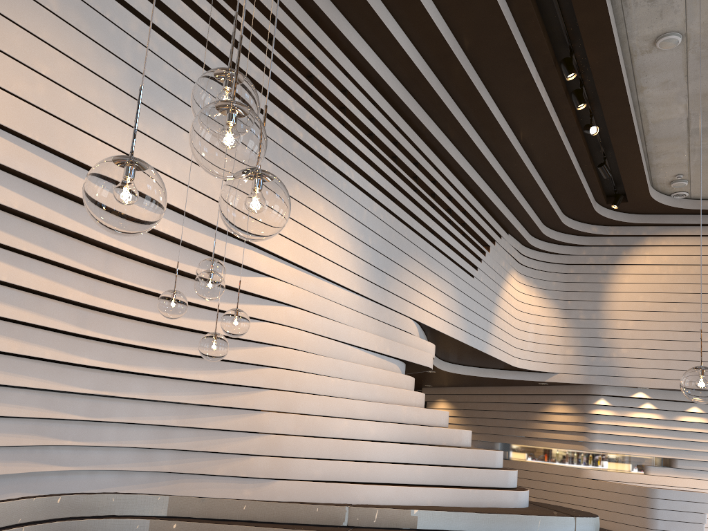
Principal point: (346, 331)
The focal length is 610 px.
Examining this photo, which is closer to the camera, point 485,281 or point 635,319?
point 485,281

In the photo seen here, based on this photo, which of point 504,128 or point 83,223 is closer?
point 83,223

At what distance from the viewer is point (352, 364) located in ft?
19.2

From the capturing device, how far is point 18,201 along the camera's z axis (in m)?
3.19

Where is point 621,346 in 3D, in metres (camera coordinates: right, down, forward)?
(5.17, 0.29, 11.48)

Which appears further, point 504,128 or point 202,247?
point 504,128

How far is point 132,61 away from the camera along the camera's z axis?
12.2 ft

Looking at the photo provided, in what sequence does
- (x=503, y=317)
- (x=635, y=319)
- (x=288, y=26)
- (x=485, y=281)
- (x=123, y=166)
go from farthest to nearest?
(x=635, y=319) → (x=503, y=317) → (x=485, y=281) → (x=288, y=26) → (x=123, y=166)

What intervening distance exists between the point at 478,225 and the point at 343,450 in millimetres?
5636

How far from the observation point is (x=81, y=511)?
441 cm

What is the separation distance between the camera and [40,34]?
319 centimetres

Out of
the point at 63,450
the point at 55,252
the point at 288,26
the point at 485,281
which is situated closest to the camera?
the point at 55,252

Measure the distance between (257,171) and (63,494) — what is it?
12.3 feet

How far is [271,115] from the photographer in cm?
491

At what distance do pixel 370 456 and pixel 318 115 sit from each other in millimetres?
3124

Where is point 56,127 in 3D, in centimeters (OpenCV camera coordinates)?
(-156, -109, 327)

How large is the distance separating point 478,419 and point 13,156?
501 inches

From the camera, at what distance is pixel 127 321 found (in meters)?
4.17

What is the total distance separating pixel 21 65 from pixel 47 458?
8.05ft

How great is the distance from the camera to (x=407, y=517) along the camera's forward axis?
5129 millimetres

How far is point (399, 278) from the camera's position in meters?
7.00

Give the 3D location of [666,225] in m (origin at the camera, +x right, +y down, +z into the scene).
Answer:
(6.02, -1.99, 11.50)

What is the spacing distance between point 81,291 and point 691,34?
6.93 meters
